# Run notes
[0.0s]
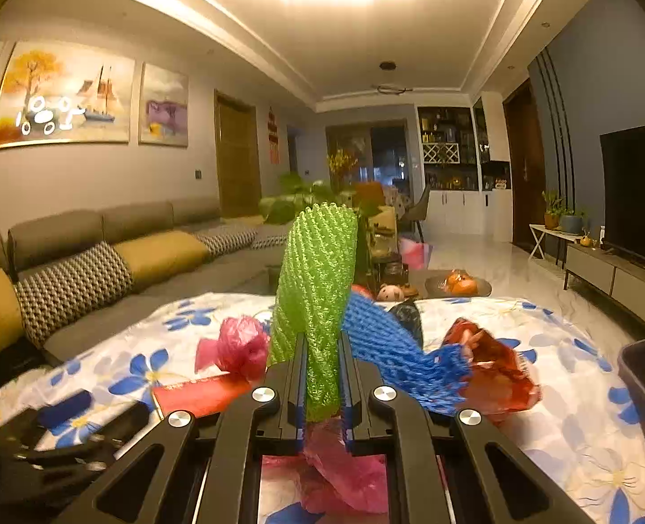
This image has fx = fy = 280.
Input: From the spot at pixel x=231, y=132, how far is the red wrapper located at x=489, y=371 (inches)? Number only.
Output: 137
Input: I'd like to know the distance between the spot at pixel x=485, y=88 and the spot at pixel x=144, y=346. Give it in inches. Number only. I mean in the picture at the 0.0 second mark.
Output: 189
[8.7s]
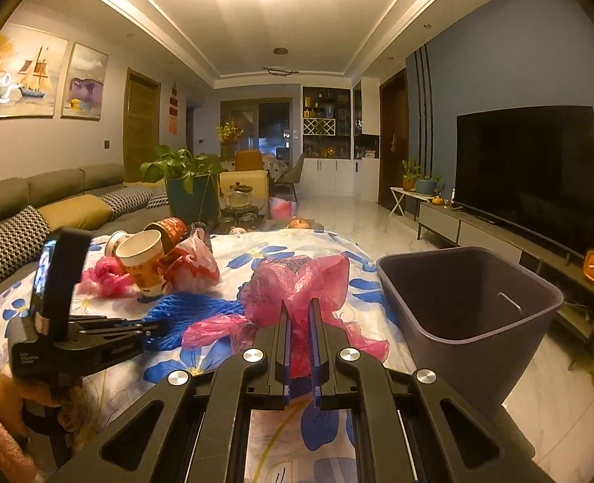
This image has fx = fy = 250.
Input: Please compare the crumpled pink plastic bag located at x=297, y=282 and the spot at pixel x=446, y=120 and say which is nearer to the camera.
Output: crumpled pink plastic bag located at x=297, y=282
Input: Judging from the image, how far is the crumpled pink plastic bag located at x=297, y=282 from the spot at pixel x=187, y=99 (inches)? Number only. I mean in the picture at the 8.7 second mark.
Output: 200
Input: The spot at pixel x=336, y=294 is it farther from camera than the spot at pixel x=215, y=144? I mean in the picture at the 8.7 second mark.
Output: no
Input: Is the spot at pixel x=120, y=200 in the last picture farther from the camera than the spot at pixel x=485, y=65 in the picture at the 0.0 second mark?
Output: no
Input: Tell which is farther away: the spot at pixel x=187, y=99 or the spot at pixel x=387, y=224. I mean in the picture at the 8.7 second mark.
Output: spot at pixel x=187, y=99
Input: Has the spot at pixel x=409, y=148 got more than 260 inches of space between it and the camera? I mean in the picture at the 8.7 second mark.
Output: no
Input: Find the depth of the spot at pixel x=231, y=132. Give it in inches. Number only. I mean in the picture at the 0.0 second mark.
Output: 117
